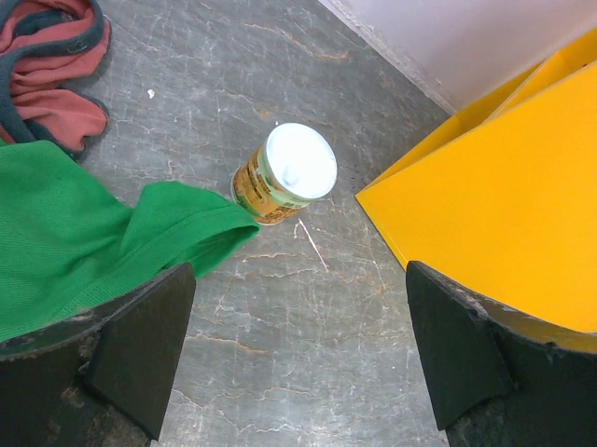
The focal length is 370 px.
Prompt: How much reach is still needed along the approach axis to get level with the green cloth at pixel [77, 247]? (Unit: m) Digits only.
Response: 0.072

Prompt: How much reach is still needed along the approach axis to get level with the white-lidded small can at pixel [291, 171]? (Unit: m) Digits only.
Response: 0.161

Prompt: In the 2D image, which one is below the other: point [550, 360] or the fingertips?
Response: point [550, 360]

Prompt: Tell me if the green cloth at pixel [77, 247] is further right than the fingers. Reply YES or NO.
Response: NO

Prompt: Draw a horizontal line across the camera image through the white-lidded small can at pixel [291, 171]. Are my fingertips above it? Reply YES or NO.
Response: NO

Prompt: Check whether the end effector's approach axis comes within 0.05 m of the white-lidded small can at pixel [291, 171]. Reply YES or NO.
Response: NO

